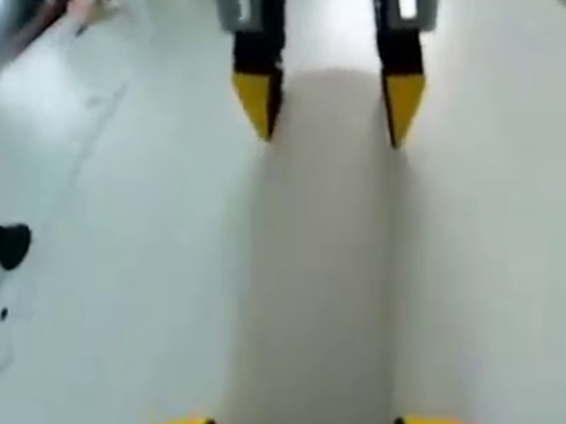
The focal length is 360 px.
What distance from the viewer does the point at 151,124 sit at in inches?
9.96

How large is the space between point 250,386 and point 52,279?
157mm

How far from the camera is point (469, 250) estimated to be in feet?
0.472

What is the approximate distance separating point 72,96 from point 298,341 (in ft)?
1.272

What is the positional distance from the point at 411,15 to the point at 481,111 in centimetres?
9.7

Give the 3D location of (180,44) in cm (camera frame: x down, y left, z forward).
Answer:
(-18.7, 11.3, 34.4)

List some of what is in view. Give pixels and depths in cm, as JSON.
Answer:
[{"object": "white tabletop", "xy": [565, 305], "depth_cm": 11.7}, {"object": "long beige cutlery case", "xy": [313, 322], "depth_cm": 11.5}]

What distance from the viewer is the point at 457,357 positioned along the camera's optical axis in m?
0.117

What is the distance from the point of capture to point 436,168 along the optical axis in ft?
0.578

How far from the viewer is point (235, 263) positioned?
16.3cm

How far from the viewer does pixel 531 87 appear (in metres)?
0.211

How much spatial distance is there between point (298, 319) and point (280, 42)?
0.132 metres

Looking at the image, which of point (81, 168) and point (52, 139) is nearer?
point (81, 168)

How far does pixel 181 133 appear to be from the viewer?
236 millimetres

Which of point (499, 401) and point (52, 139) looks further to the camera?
point (52, 139)

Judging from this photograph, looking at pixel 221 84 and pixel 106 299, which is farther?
pixel 221 84

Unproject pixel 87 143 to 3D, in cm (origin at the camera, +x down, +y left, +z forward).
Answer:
(-6.4, 16.6, 26.4)

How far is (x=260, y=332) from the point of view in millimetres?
117
